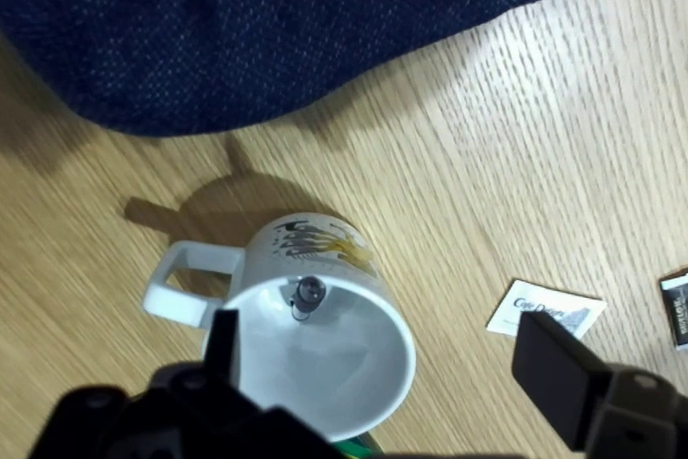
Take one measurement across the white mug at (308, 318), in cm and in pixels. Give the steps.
Real size ≈ 12.1 cm
Edge pixels: (222, 245), (403, 400)
Size in the image = √((403 - 222)² + (400 - 245)²) = 238 px
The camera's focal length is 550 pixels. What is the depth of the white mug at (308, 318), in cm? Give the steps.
Distance = focal length · real size / size in the image = 550 · 12.1 / 238 = 28.0 cm
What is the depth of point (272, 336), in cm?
31.4
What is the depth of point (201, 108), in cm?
22.2
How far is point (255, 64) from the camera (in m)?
0.219
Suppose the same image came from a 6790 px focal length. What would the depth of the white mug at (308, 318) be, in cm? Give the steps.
Distance = focal length · real size / size in the image = 6790 · 12.1 / 238 = 345.2 cm
